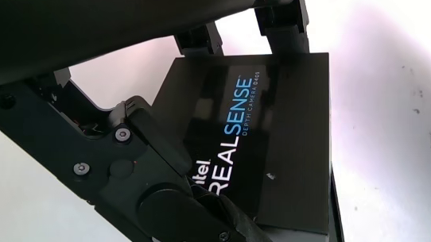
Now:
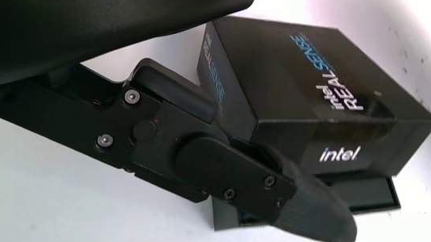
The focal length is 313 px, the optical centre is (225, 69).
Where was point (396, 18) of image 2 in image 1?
[414, 54]
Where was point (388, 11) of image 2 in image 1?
[405, 47]
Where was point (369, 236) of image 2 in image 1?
out of view
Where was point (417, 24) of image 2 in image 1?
out of view
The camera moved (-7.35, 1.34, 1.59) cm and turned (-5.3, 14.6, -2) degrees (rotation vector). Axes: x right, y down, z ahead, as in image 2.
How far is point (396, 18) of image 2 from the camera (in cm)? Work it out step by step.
In image 1: (414, 54)
Lens distortion: small
With the camera's turn undone = (414, 54) rotated by (5.3, -14.6, 2) degrees = (320, 32)
Disparity in x = 320 - 396 = -76 px
Pixels from centre = 320 - 225 = 95 px
Depth = (focal length × move right - pixels from centre × move ahead) / disparity = (313 × (-7.35) - 95 × 1.59) / (-76) = (-2300.55 - 151.05) / (-76) = -2451.6 / (-76) = 32.3 cm
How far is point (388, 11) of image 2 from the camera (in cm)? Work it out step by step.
In image 1: (405, 47)
Lens distortion: small
With the camera's turn undone = (405, 47) rotated by (5.3, -14.6, 2) degrees = (313, 26)
Disparity in x = 313 - 388 = -75 px
Pixels from centre = 313 - 225 = 88 px
Depth = (focal length × move right - pixels from centre × move ahead) / disparity = (313 × (-7.35) - 88 × 1.59) / (-75) = (-2300.55 - 139.92) / (-75) = -2440.47 / (-75) = 32.5 cm
